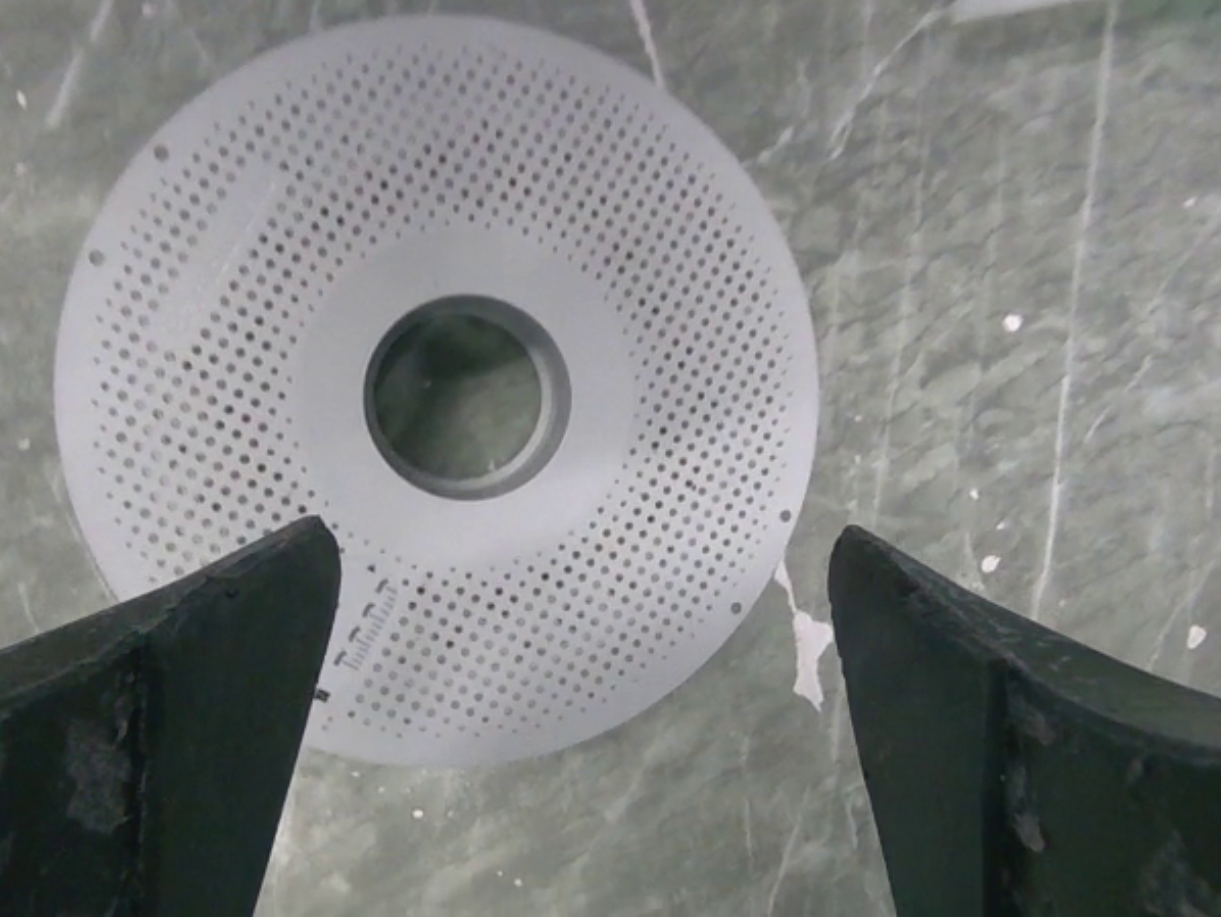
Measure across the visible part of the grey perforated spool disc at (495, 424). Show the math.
Physical size ~ 19.8 cm
Endpoints: (143, 151), (742, 615)
Size in the image = sqrt((742 - 143)**2 + (615 - 151)**2) = 758 px
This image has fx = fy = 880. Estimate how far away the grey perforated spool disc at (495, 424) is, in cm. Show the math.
Distance from the camera = focal length * physical size / size in the image = 880 * 19.8 / 758 = 23.0 cm
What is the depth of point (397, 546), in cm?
23.1
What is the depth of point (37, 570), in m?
0.272
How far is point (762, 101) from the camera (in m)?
0.318
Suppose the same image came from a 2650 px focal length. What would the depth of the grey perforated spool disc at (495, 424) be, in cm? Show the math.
Distance from the camera = focal length * physical size / size in the image = 2650 * 19.8 / 758 = 69.2 cm
